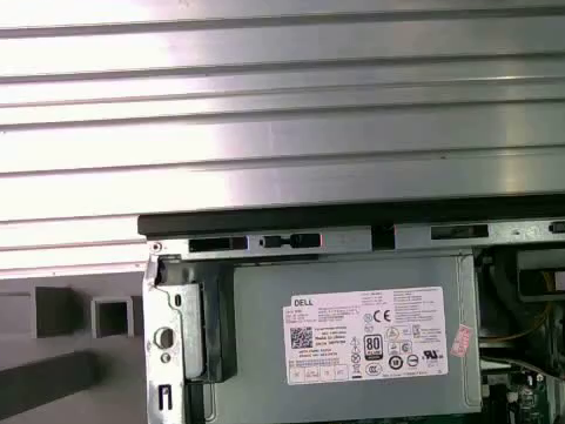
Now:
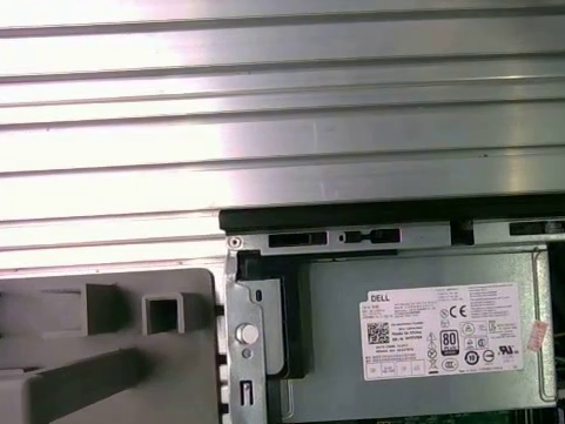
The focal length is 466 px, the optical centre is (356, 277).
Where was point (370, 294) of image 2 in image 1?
[293, 298]
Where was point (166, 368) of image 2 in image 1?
[119, 370]
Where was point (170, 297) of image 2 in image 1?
[120, 300]
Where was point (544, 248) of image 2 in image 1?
[469, 252]
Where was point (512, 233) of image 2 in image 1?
[434, 237]
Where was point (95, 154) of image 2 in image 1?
[51, 156]
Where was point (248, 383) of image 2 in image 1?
[167, 387]
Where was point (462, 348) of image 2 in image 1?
[386, 352]
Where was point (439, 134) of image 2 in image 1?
[396, 136]
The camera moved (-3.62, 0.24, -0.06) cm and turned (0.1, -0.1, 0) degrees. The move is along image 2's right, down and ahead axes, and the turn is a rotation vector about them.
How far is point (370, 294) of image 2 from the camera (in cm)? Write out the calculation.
Same point in image 1: (293, 298)
Lens distortion: small
With the camera's turn undone = (293, 298) rotated by (-0.1, 0.1, 0) degrees = (294, 299)
Shift in x = 294 − 370 = -76 px
Pixels from centre = 294 − 356 = -62 px
Depth = (focal length × move right − pixels from centre × move ahead) / shift = (466 × (-3.62) − (-62) × (-0.06)) / (-76) = (-1686.92 − 3.72) / (-76) = -1690.64 / (-76) = 22.2 cm
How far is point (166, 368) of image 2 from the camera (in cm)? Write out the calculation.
Same point in image 1: (119, 370)
Lens distortion: small
With the camera's turn undone = (119, 370) rotated by (-0.1, 0.1, 0) degrees = (120, 371)
Shift in x = 120 − 166 = -46 px
Pixels from centre = 120 − 356 = -236 px
Depth = (focal length × move right − pixels from centre × move ahead) / shift = (466 × (-3.62) − (-236) × (-0.06)) / (-46) = (-1686.92 − 14.16) / (-46) = -1701.08 / (-46) = 37.0 cm
